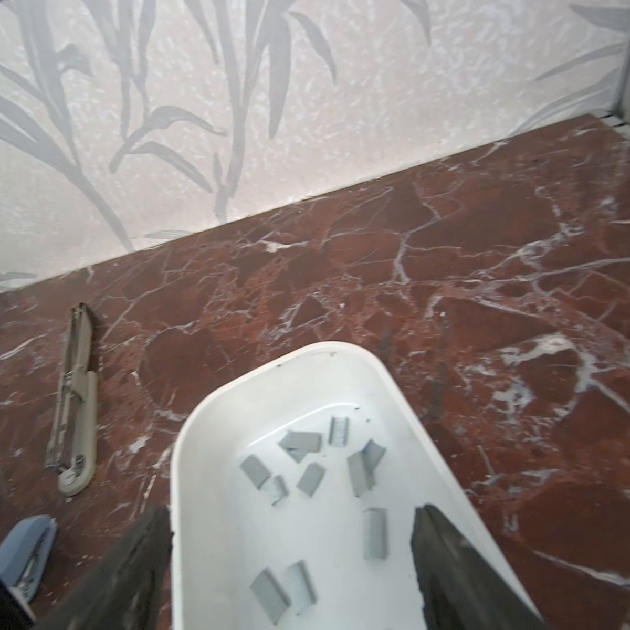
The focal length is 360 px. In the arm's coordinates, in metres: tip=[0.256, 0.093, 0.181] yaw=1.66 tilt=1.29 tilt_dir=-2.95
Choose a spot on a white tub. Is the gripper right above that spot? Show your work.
White tub: pixel (238, 534)
Spot straight below the gripper: (387, 624)
Gap right in the image ≈ -0.099 m
Gap up in the image ≈ 0.055 m
Image right, in the arm's axes = (cos(yaw), sin(yaw)) = (cos(1.66), sin(1.66)) = (-0.089, 0.996)
Image up, in the arm's axes = (-sin(yaw), cos(yaw)) = (-0.996, -0.089)
Move = gap right × image right + gap up × image up = -0.099 × (-0.089, 0.996) + 0.055 × (-0.996, -0.089) = (-0.046, -0.103) m
Goal = tip + move = (0.256, 0.093) + (-0.046, -0.103) = (0.210, -0.010) m
Distance to move = √((-0.046)² + (-0.103)²) = 0.113 m
Lined up (within 0.02 m)? 0.113 ≥ 0.02, so no
